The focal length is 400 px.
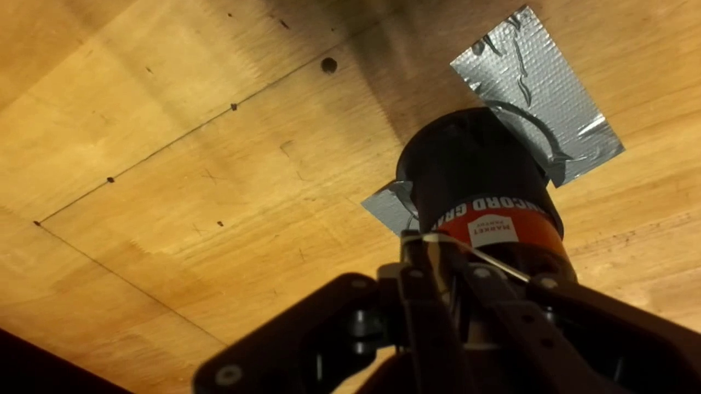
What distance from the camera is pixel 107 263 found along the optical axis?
1.239 ft

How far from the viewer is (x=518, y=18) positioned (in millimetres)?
214

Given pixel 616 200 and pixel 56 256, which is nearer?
pixel 616 200

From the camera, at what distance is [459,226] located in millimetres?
204

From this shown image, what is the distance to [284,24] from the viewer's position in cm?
22.4

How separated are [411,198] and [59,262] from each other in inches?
13.27

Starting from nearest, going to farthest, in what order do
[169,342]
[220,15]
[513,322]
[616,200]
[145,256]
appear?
[513,322] → [220,15] → [616,200] → [145,256] → [169,342]

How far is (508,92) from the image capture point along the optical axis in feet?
0.794

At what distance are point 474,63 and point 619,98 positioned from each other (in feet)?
0.301

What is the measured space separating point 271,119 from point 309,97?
3.1 centimetres

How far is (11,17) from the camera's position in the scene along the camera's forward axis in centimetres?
22.9

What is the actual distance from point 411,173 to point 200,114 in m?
0.145

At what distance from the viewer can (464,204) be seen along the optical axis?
8.34 inches

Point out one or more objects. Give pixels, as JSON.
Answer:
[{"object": "pale rubber band", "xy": [499, 264]}]

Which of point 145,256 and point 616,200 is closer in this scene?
point 616,200

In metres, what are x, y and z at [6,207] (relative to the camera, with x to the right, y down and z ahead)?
(-0.286, 0.007, 0.333)

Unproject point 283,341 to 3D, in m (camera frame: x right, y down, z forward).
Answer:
(-0.016, 0.034, 0.095)

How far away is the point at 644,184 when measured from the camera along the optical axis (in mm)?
282
